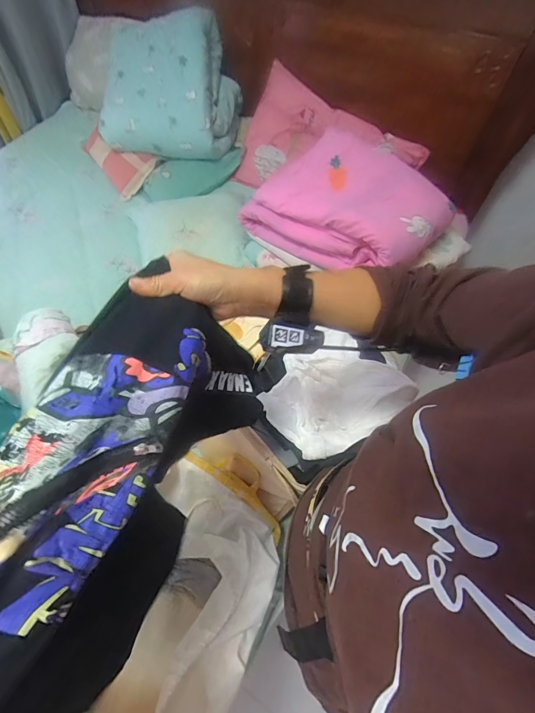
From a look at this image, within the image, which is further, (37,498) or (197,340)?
(197,340)

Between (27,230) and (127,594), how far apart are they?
51.60 inches

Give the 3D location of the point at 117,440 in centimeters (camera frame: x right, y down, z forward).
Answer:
(-13.2, 7.4, 30.1)

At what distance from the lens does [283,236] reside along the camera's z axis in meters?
0.906

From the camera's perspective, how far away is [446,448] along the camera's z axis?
9.82 inches

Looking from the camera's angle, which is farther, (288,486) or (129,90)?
(129,90)

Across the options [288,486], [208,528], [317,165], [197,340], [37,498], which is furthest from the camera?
[317,165]

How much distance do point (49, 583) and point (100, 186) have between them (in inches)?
54.00

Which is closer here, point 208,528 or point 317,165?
point 208,528

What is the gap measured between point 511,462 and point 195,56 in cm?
137.9

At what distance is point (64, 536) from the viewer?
0.879 ft

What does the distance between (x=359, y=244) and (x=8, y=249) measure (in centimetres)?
116.2

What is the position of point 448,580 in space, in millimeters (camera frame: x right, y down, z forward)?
(108, 134, 205)

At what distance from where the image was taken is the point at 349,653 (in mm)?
234

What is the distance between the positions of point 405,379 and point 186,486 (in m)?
0.492

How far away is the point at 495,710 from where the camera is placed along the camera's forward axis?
154 millimetres

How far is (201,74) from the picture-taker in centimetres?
109.3

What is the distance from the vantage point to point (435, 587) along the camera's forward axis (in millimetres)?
205

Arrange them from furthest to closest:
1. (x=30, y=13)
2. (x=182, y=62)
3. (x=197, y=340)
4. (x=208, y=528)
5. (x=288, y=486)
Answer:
(x=30, y=13)
(x=182, y=62)
(x=208, y=528)
(x=288, y=486)
(x=197, y=340)

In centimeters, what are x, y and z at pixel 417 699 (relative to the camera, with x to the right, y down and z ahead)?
(7.9, 18.0, 17.9)

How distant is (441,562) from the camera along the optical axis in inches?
8.58

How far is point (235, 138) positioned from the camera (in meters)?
1.304

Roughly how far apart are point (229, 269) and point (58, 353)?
1.748 feet
